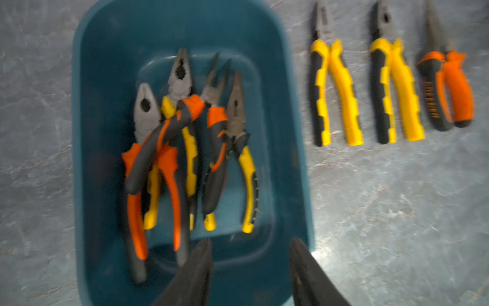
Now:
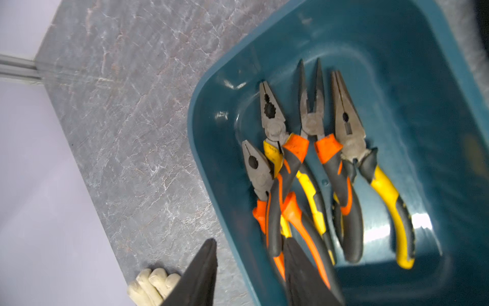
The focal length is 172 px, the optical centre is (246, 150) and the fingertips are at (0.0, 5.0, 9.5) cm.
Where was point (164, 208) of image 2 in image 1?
out of view
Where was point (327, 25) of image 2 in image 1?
[235, 32]
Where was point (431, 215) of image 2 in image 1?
[269, 194]
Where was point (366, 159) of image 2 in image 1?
[241, 138]
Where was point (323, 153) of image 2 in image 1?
[212, 118]
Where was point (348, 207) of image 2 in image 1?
[217, 164]
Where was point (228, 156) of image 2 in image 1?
[117, 95]
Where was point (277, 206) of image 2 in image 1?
[153, 142]
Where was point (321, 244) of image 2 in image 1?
[185, 203]
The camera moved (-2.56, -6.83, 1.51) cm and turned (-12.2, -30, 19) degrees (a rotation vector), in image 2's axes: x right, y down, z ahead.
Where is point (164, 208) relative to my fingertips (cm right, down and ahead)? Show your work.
In image 1: out of view, so can't triangulate
Depth ≈ 27.5 cm
Right of the camera ≈ -13.2 cm
Down from the camera ≈ 8.6 cm
From the fingertips = (right, down, depth) − fingertips = (-13.2, 8.6, 27.5) − (0.0, 5.0, 9.5) = (-13.2, 3.6, 18.0) cm
If I closed now, would that point be between the fingertips? no
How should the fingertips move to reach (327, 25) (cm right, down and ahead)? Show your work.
In image 1: (235, 32)
Lens distortion: small
Without the rotation = (235, 32) rotated by (12.2, 30, -19) degrees = (279, -43)
Disparity in y = -43 − 25 = -68 px
Pixels from centre = -43 − 150 = -193 px
Depth = (focal length × move down − pixels from centre × move ahead) ÷ disparity = (172 × (-6.83) − (-193) × 1.51) ÷ (-68) = (-1174.76 − (-291.43)) ÷ (-68) = -883.33 ÷ (-68) = 13.0 cm
Right of the camera ≈ 6.1 cm
Down from the camera ≈ -8.9 cm
From the fingertips = (right, down, depth) − fingertips = (6.1, -8.9, 13.0) − (0.0, 5.0, 9.5) = (6.1, -13.9, 3.5) cm
If I closed now, would that point be between the fingertips? no
